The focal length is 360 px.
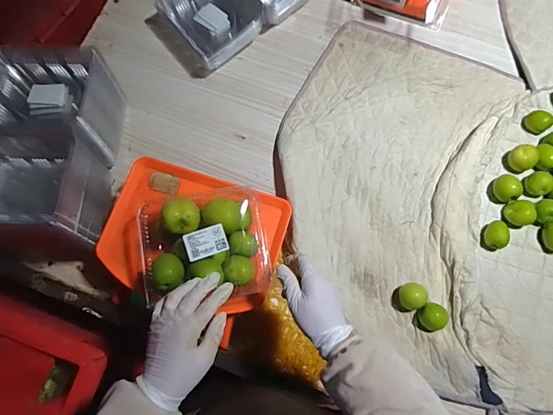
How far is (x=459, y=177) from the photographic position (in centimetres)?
74.2

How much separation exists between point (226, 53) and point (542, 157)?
2.345 ft

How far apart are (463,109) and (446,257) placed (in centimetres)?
34.2

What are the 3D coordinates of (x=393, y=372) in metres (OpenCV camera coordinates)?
(0.138, 0.193, 0.427)

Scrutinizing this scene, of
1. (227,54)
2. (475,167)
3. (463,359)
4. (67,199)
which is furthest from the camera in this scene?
(227,54)

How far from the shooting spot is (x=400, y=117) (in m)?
0.813

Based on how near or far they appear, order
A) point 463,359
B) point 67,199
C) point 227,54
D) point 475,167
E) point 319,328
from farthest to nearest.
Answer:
1. point 227,54
2. point 475,167
3. point 463,359
4. point 67,199
5. point 319,328

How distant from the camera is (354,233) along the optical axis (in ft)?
2.430

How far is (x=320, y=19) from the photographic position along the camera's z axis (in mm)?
889

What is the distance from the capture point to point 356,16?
894 mm

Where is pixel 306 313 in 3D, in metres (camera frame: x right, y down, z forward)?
(0.039, 0.139, 0.477)

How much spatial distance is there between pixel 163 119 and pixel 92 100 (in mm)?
184

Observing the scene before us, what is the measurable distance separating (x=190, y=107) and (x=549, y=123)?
78.2cm

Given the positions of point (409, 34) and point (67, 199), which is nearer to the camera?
point (67, 199)

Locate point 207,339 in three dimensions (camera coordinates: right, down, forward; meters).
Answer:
(-0.088, 0.168, 0.463)

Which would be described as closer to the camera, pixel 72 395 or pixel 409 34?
pixel 72 395

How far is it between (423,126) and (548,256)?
366 mm

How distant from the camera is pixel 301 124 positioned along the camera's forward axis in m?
0.787

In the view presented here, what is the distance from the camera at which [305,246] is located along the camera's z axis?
2.310ft

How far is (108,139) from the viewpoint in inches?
29.42

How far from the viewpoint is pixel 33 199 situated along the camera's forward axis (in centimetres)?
64.1

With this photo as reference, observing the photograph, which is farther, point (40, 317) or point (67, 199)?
point (40, 317)

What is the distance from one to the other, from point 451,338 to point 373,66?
23.83 inches
